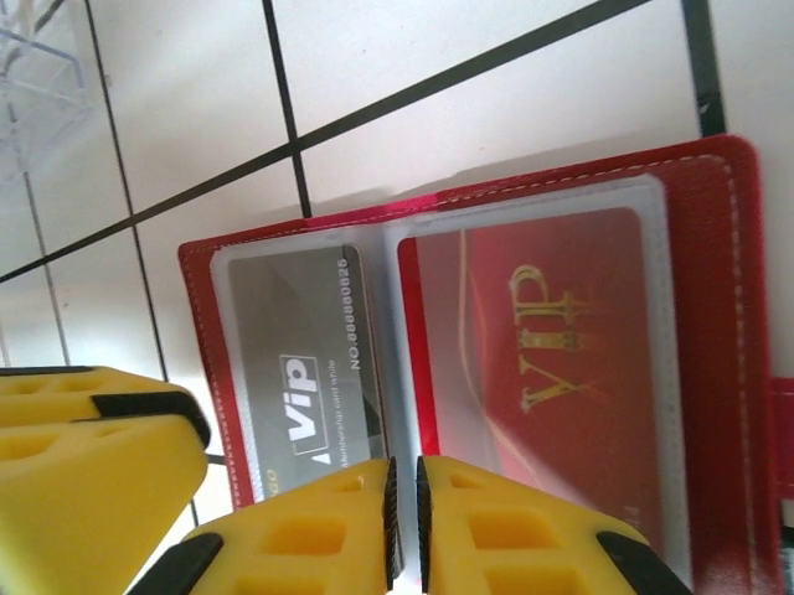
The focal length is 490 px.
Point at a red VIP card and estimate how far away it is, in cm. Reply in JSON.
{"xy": [530, 309], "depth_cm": 9.6}
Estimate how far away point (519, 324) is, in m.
0.098
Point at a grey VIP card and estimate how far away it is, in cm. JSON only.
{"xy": [299, 321], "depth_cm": 13.1}
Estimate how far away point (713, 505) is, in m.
0.088
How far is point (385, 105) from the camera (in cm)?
12.1
